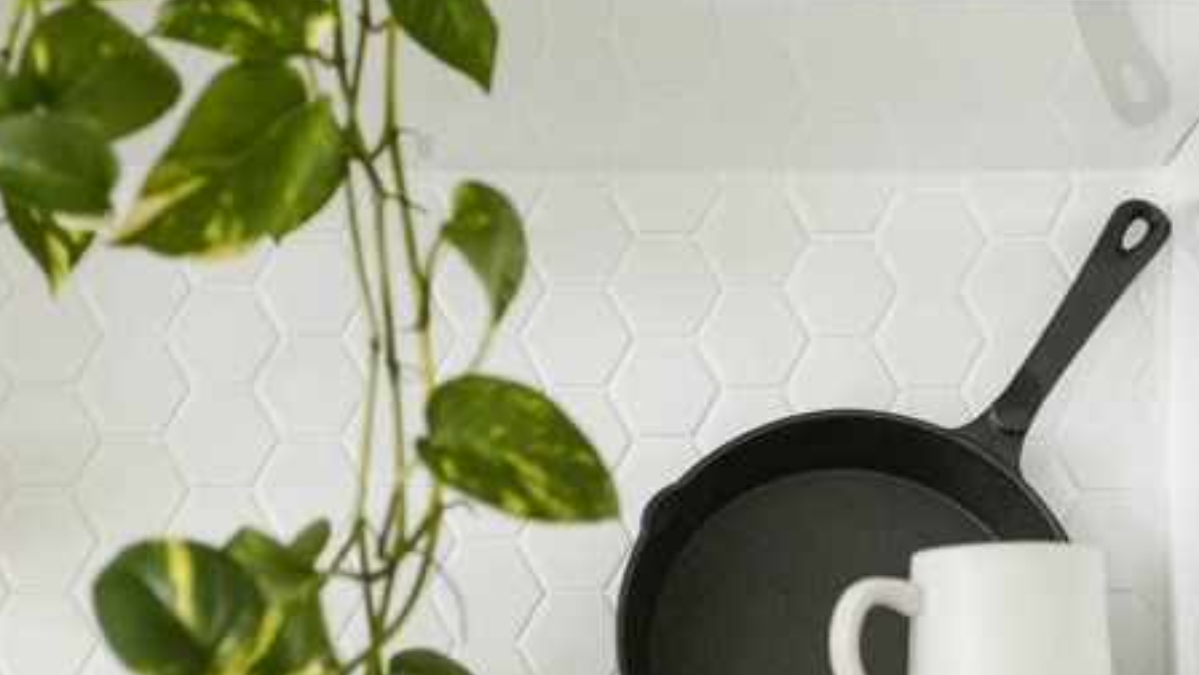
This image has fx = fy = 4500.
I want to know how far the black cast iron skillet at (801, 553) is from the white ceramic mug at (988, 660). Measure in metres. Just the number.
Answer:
0.20
